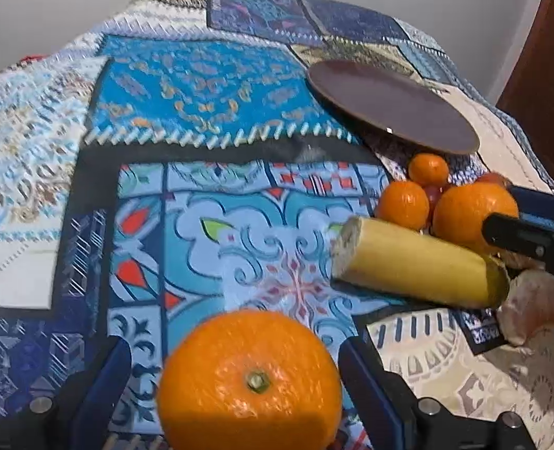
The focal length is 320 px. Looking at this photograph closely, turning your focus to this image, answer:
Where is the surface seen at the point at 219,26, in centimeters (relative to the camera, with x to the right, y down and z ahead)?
(-7.7, -30.6, 41.6)

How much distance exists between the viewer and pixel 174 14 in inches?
15.85

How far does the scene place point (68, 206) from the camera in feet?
0.563

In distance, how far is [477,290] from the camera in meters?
0.158

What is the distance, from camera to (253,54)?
0.378m

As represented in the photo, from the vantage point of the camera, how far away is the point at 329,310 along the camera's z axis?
0.510 ft

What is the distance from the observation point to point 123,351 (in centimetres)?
9.2

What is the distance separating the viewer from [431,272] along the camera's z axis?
0.155 metres

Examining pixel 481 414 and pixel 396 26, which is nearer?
pixel 481 414

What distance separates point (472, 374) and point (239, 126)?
0.758 ft

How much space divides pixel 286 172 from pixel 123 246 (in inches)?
4.56

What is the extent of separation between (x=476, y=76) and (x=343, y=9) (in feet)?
5.764

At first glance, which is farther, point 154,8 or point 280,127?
point 154,8

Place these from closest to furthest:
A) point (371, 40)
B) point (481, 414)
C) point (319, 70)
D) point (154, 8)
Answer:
point (481, 414) < point (319, 70) < point (154, 8) < point (371, 40)

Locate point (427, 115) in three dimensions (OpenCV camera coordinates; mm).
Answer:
(177, -129, 329)

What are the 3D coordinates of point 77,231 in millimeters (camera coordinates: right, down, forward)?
(-117, 2, 163)

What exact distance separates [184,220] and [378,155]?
6.67 inches

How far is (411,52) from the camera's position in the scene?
0.534 m

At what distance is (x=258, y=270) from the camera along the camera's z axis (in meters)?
0.160

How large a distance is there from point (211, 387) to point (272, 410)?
1.9cm

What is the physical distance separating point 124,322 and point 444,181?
24.4cm

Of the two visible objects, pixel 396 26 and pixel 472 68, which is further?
pixel 472 68

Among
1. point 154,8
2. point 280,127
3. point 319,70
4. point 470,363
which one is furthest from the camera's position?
point 154,8
